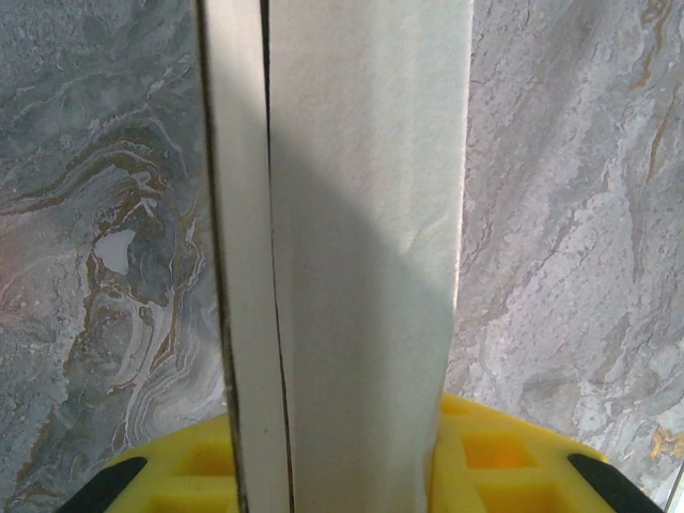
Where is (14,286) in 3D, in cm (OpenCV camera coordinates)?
(-16.0, 1.4, 19.9)

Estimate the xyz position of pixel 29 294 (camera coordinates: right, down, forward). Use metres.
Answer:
(-0.153, 0.018, 0.200)

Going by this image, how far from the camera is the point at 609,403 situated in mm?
201

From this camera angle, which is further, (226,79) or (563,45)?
(563,45)

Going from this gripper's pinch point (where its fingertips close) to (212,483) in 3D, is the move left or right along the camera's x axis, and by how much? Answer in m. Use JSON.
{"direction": "left", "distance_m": 0.020}

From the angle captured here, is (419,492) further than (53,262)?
No

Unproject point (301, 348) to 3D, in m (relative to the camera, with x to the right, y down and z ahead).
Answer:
(-0.007, 0.014, 0.062)

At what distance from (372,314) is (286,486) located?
0.109 ft

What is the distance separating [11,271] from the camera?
0.198 metres

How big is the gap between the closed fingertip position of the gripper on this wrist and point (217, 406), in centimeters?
13.6

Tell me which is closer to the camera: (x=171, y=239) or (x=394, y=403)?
(x=394, y=403)

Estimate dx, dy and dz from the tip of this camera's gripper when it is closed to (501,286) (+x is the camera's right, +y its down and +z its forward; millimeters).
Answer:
(70, -21, 101)

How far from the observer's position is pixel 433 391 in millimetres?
63

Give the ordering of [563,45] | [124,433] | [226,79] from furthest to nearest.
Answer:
[124,433] > [563,45] > [226,79]

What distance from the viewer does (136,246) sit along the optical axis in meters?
0.195

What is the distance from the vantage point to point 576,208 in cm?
18.8

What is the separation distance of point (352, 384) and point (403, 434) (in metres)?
0.011

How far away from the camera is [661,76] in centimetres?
18.0

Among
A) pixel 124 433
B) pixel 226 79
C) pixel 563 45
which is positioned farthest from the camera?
pixel 124 433

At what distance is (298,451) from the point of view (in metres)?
0.065

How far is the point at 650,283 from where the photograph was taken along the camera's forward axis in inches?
7.57

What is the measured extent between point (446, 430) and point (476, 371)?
0.456 ft

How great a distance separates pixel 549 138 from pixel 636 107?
3.9cm

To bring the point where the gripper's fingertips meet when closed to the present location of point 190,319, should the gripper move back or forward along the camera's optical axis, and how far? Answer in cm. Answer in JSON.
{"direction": "forward", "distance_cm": 10.7}

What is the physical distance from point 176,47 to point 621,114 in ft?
0.648

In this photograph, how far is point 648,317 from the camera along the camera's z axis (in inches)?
7.65

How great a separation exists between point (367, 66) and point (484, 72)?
5.89 inches
